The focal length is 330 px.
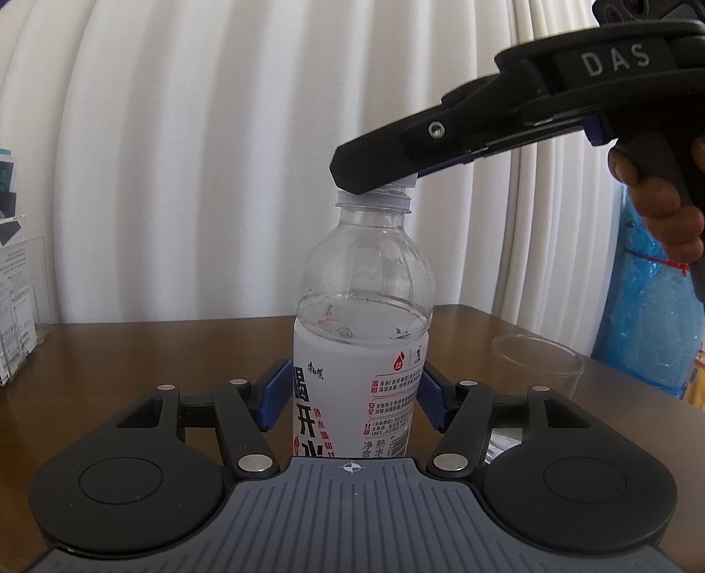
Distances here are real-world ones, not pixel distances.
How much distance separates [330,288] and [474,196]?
621 millimetres

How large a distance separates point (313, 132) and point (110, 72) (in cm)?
33.6

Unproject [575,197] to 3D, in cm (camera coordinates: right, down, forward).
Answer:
(63.9, -26.7, 76.7)

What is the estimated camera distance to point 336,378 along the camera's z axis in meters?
0.12

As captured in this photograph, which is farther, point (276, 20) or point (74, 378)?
point (276, 20)

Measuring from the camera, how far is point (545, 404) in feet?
0.26

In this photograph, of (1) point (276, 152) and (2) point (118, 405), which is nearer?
(2) point (118, 405)

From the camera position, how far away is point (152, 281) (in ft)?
1.32

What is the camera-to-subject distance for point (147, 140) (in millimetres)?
349

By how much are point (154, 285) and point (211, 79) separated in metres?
0.31

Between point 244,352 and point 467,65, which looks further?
point 467,65

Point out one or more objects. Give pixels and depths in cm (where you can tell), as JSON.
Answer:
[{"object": "clear water bottle", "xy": [359, 335]}, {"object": "brown table", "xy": [154, 353], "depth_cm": 31.6}, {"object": "empty clear glass", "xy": [538, 362]}, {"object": "blue plastic bag", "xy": [652, 309]}]

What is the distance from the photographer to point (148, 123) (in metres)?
0.34

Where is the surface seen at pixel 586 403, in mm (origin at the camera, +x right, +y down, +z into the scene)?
(257, 125, 282)

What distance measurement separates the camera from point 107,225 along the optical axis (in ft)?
1.17

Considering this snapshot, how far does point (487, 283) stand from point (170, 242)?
0.64m

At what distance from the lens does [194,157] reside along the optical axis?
401 millimetres

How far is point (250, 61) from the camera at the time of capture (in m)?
0.39
